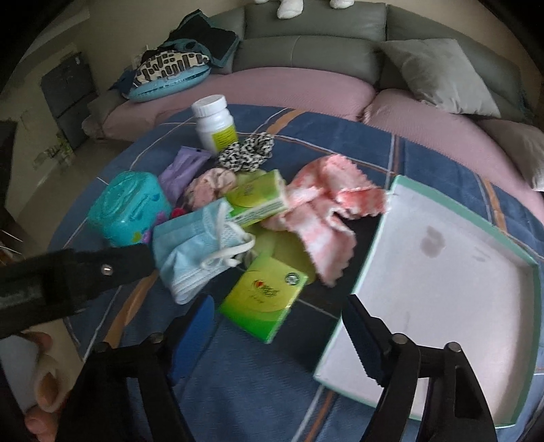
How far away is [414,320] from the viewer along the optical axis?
0.15m

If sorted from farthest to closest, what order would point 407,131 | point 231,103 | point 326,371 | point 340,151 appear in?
point 231,103, point 407,131, point 340,151, point 326,371

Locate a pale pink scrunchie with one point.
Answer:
(213, 183)

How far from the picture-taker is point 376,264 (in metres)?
0.18

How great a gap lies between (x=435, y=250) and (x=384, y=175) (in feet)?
0.41

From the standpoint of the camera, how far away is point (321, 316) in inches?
6.48

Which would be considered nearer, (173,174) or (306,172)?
(306,172)

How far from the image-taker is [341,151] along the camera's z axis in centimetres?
28.4

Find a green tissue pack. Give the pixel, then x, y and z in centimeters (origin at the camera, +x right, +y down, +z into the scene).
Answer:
(263,302), at (-0.9, 4.7, 15.3)

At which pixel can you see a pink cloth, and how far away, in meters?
[323, 211], 0.186 meters

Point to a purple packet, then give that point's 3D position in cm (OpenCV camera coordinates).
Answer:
(183, 168), at (-13.3, -10.4, 27.1)

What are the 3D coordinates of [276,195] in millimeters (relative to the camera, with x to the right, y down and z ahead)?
(1, -37, 171)

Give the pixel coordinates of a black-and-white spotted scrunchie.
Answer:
(246, 151)

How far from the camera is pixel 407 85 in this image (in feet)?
1.61

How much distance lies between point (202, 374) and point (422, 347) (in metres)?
0.16

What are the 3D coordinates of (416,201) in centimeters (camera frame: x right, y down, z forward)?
(17.2, -4.8, 21.1)

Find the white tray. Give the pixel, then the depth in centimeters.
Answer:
(440,306), 14.8 centimeters

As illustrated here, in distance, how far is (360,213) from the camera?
0.621 ft

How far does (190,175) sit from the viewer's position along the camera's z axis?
0.880 ft

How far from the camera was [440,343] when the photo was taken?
0.13m

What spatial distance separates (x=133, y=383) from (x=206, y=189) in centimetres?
21.6

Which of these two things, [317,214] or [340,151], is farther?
[340,151]

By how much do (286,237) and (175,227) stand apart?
101 mm
